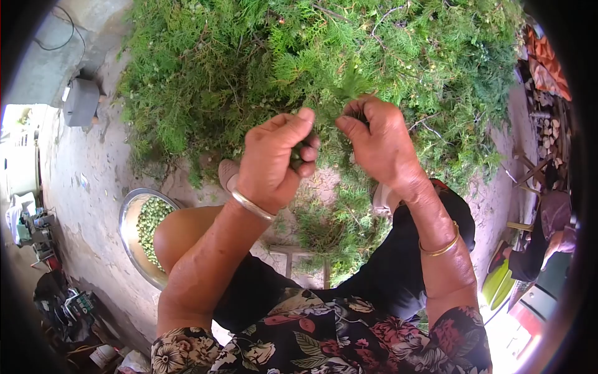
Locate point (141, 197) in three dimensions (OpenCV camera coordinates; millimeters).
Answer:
(-603, 73, 597)

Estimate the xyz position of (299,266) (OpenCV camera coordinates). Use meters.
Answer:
(0.034, 0.333, 0.681)

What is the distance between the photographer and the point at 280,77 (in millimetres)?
408

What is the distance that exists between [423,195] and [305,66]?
374mm

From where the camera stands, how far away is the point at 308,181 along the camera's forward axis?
2.150 feet

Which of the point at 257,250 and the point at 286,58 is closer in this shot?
the point at 286,58

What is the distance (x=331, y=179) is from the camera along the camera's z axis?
0.646 meters

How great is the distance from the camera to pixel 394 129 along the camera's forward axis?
0.509 feet

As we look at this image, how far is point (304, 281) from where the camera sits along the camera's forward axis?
69.2cm

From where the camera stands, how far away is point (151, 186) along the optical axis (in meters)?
0.697

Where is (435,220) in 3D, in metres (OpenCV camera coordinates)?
(0.158, 0.044, 0.162)

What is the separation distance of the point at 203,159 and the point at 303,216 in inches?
16.77

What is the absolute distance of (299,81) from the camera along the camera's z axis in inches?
18.48

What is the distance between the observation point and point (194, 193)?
2.216 ft

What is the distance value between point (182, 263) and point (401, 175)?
26.7 centimetres

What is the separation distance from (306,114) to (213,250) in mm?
178

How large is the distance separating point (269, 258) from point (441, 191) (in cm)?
61.9

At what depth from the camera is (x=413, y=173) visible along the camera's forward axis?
161mm

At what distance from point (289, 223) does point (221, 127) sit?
1.373 ft
